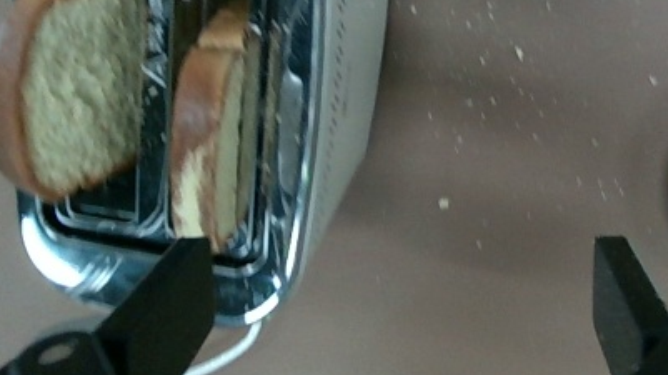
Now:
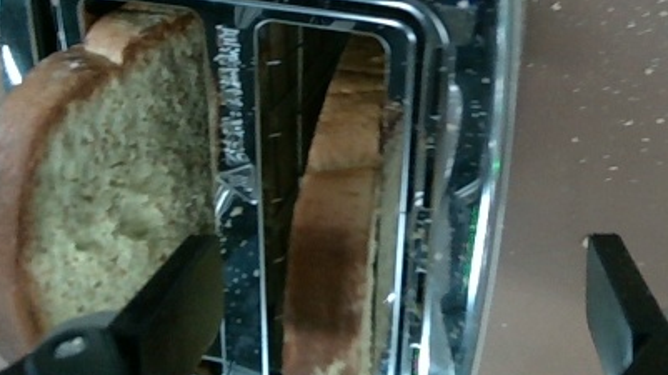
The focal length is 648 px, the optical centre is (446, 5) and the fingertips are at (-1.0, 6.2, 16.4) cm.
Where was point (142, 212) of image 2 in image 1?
[91, 89]
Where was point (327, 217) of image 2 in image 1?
[203, 65]
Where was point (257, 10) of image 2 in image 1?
out of view
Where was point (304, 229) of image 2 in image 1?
[188, 71]
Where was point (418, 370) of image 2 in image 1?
[265, 222]
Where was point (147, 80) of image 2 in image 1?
[103, 1]
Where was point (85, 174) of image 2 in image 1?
[60, 46]
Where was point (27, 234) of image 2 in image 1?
[24, 69]
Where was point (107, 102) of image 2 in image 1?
[78, 6]
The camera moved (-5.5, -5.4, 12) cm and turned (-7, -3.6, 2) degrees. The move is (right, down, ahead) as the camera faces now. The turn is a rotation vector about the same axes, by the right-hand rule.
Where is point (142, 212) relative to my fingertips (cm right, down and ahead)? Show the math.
Match in image 1: (91, 89)
Lens distortion: small
Without the rotation = (91, 89) rotated by (7, 3.6, -2) degrees = (147, 19)
Disparity in y = 19 - 212 = -193 px
Pixels from centre = 19 - 5 = 14 px
Depth = (focal length * move down - pixels from centre * move ahead) / disparity = (648 * (-5.4) - 14 * 12) / (-193) = (-3499.2 - 168) / (-193) = -3667.2 / (-193) = 19.0 cm
Right of the camera = (x - centre x) * depth / focal length = (142 - 446) * 19.0 / 648 = -8.9 cm
Down from the camera = (y - centre y) * depth / focal length = (212 - 5) * 19.0 / 648 = 6.1 cm
From the fingertips = (right, down, depth) - fingertips = (-8.9, 6.1, 19.0) - (-1.0, 6.2, 16.4) = (-7.9, -0.1, 2.6) cm
If I closed now, would that point be between the fingertips? no
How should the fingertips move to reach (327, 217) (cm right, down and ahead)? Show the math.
Match in image 1: (203, 65)
Lens distortion: small
Without the rotation = (203, 65) rotated by (7, 3.6, -2) degrees = (250, -7)
Disparity in y = -7 - 217 = -224 px
Pixels from centre = -7 - 5 = -12 px
Depth = (focal length * move down - pixels from centre * move ahead) / disparity = (648 * (-5.4) - (-12) * 12) / (-224) = (-3499.2 - (-144)) / (-224) = -3355.2 / (-224) = 15.0 cm
Right of the camera = (x - centre x) * depth / focal length = (327 - 446) * 15.0 / 648 = -2.8 cm
Down from the camera = (y - centre y) * depth / focal length = (217 - 5) * 15.0 / 648 = 4.9 cm
From the fingertips = (right, down, depth) - fingertips = (-2.8, 4.9, 15.0) - (-1.0, 6.2, 16.4) = (-1.8, -1.3, -1.4) cm
If I closed now, would that point be between the fingertips? maybe
